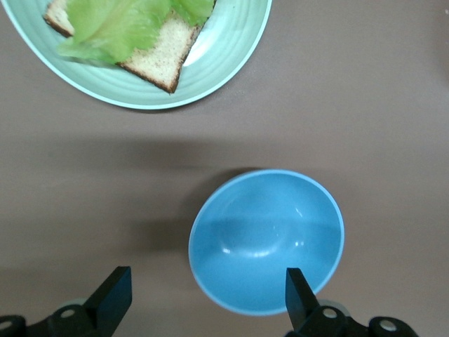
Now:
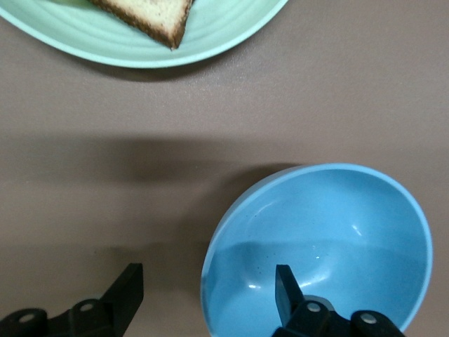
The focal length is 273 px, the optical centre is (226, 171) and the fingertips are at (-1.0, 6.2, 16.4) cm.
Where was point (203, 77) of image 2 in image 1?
[192, 109]
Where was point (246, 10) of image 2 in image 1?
[220, 67]
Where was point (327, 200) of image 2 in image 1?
[278, 192]
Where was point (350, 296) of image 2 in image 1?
[296, 255]
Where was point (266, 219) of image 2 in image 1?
[236, 204]
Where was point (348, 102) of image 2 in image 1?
[294, 124]
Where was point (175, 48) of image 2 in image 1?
[172, 93]
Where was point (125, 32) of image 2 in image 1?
[139, 82]
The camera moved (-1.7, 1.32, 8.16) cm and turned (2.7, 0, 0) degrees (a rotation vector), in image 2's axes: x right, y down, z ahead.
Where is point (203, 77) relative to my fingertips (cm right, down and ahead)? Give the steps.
Same point in image 1: (192, 109)
Lens distortion: small
Without the rotation = (192, 109) rotated by (-2.7, 0, 0) degrees = (192, 122)
Parallax in y = 122 - 77 = 45 px
Pixels from centre = 122 - 171 = -49 px
Depth = (focal length * move down - pixels from centre * move ahead) / parallax = (273 * 1.32 - (-49) * 8.16) / 45 = (360.36 - (-399.84)) / 45 = 760.2 / 45 = 16.9 cm
Right of the camera = (x - centre x) * depth / focal length = (203 - 226) * 16.9 / 273 = -1.4 cm
Down from the camera = (y - centre y) * depth / focal length = (77 - 171) * 16.9 / 273 = -5.8 cm
From the fingertips = (right, down, depth) - fingertips = (-1.4, -5.8, 16.9) - (-1.0, 6.2, 16.4) = (-0.4, -12.0, 0.5) cm
Between the fingers? no
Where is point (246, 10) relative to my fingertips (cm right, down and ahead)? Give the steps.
Same point in image 1: (220, 67)
Lens distortion: small
Without the rotation = (220, 67) rotated by (-2.7, 0, 0) degrees = (220, 81)
Parallax in y = 81 - 10 = 71 px
Pixels from centre = 81 - 171 = -90 px
Depth = (focal length * move down - pixels from centre * move ahead) / parallax = (273 * 1.32 - (-90) * 8.16) / 71 = (360.36 - (-734.4)) / 71 = 1094.76 / 71 = 15.4 cm
Right of the camera = (x - centre x) * depth / focal length = (246 - 226) * 15.4 / 273 = 1.1 cm
Down from the camera = (y - centre y) * depth / focal length = (10 - 171) * 15.4 / 273 = -9.1 cm
From the fingertips = (right, down, depth) - fingertips = (1.1, -9.1, 15.4) - (-1.0, 6.2, 16.4) = (2.1, -15.3, -1.0) cm
Between the fingers? no
